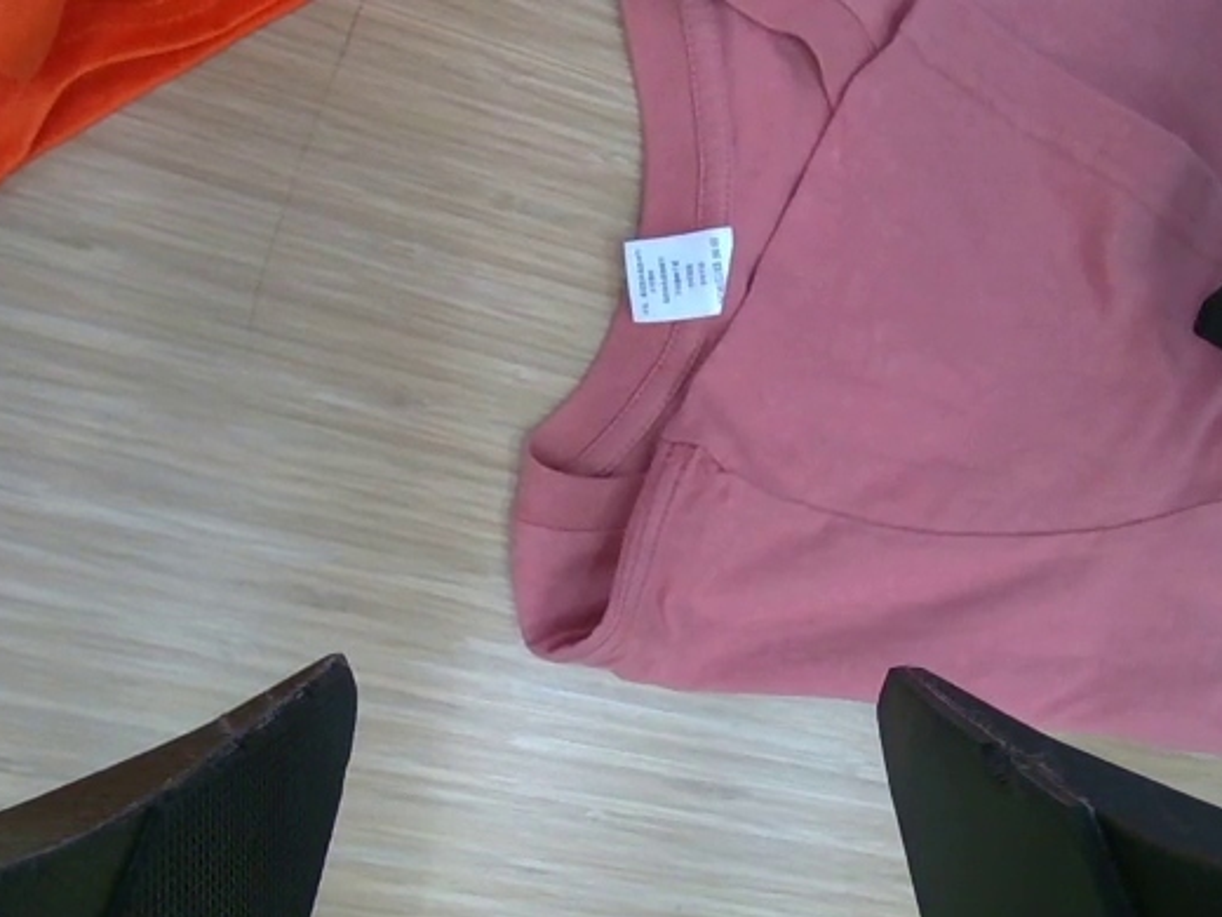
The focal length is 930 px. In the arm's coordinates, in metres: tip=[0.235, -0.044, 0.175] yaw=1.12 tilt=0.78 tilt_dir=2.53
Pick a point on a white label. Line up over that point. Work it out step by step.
White label: at (677, 271)
Where the gripper would land: (551, 571)
Offset right in the image ~ 0.039 m
Offset up in the image ~ 0.096 m
Image right, in the arm's axes = (cos(yaw), sin(yaw)) = (cos(1.12), sin(1.12)) = (0.436, 0.900)
Image up, in the arm's axes = (-sin(yaw), cos(yaw)) = (-0.900, 0.436)
Move = offset right * image right + offset up * image up = 0.039 * (0.436, 0.900) + 0.096 * (-0.900, 0.436) = (-0.069, 0.077) m
Target = tip + move = (0.235, -0.044) + (-0.069, 0.077) = (0.166, 0.033) m
Length of the move = sqrt((-0.069)**2 + 0.077**2) = 0.103 m
Already lined up (within 0.02 m)? 0.103 >= 0.02, so no
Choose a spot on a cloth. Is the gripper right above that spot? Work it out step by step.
Cloth: at (950, 445)
Where the gripper would land: (551, 571)
Offset right in the image ~ 0.141 m
Offset up in the image ~ 0.042 m
Image right, in the arm's axes = (cos(yaw), sin(yaw)) = (cos(1.12), sin(1.12)) = (0.436, 0.900)
Image up, in the arm's axes = (-sin(yaw), cos(yaw)) = (-0.900, 0.436)
Move = offset right * image right + offset up * image up = 0.141 * (0.436, 0.900) + 0.042 * (-0.900, 0.436) = (0.024, 0.145) m
Target = tip + move = (0.235, -0.044) + (0.024, 0.145) = (0.259, 0.101) m
Length of the move = sqrt(0.024**2 + 0.145**2) = 0.147 m
Lined up (within 0.02 m)? 0.147 >= 0.02, so no
